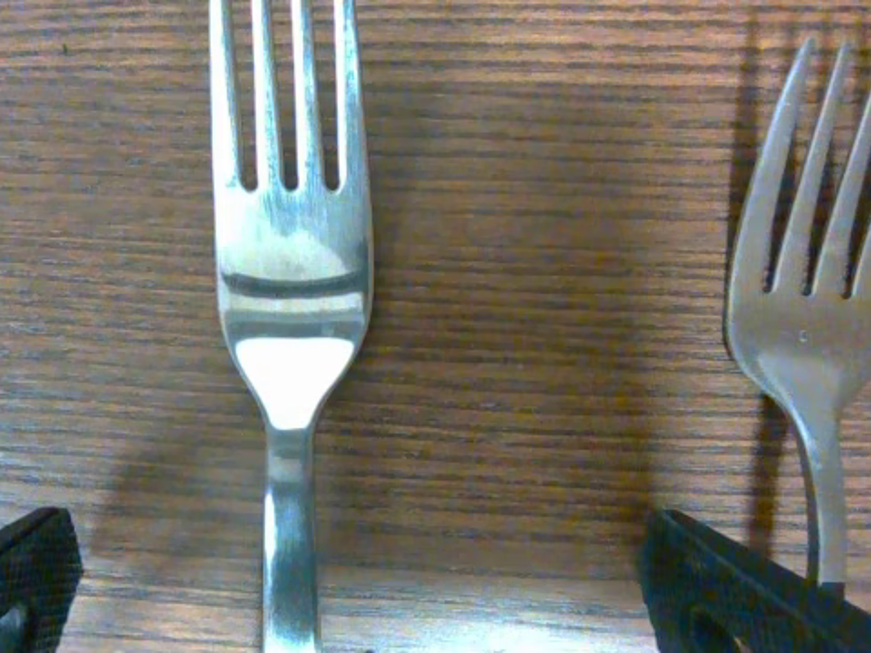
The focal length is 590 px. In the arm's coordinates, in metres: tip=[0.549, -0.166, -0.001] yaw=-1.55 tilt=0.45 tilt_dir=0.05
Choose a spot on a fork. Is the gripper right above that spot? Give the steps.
Fork: pixel (802, 332)
Going straight down, the gripper lands at: (351, 528)
Error right in the image ≈ 0.075 m
Error up in the image ≈ 0.033 m
Image right, in the arm's axes = (cos(yaw), sin(yaw)) = (cos(-1.55), sin(-1.55)) = (0.021, -1.000)
Image up, in the arm's axes = (-sin(yaw), cos(yaw)) = (1.000, 0.021)
Move = error right × image right + error up × image up = 0.075 × (0.021, -1.000) + 0.033 × (1.000, 0.021) = (0.035, -0.074) m
New position = tip + move = (0.549, -0.166) + (0.035, -0.074) = (0.584, -0.240) m
Distance to move = √(0.035² + (-0.074)²) = 0.082 m
Lined up (within 0.02 m)? 0.082 ≥ 0.02, so no
